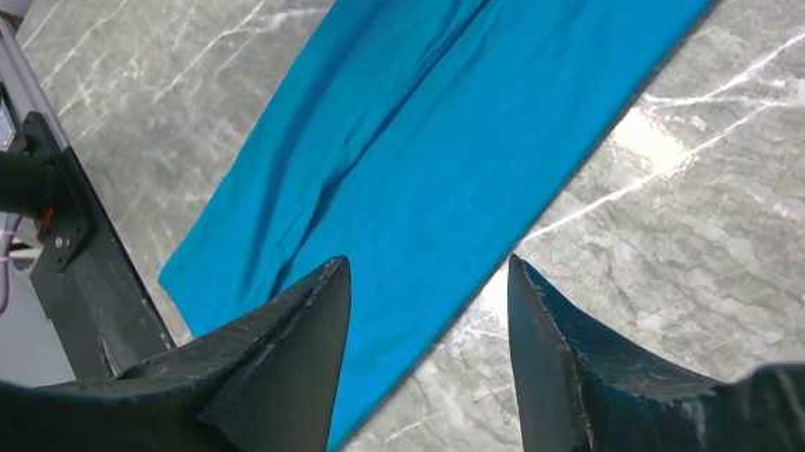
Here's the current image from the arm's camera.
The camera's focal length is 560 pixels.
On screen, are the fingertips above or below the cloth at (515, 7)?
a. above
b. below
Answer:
b. below
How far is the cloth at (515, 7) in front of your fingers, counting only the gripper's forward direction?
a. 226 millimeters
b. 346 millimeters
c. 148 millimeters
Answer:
a. 226 millimeters
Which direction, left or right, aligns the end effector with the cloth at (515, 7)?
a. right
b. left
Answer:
a. right
